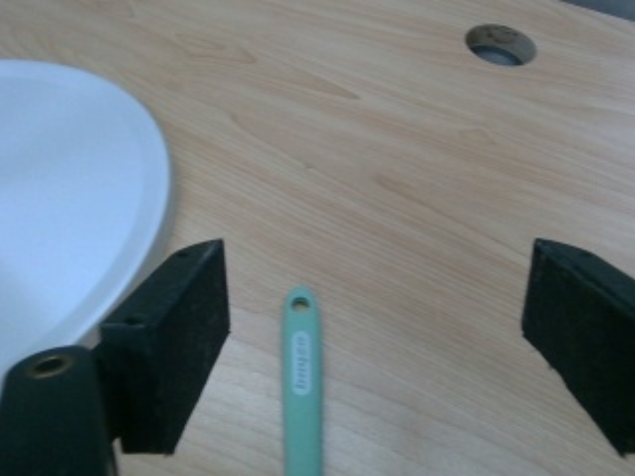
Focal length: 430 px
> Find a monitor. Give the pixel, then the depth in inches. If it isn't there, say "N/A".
N/A
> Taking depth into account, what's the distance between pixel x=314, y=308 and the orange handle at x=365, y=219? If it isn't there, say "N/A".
N/A
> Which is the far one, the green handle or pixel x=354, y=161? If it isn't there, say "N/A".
Pixel x=354, y=161 is more distant.
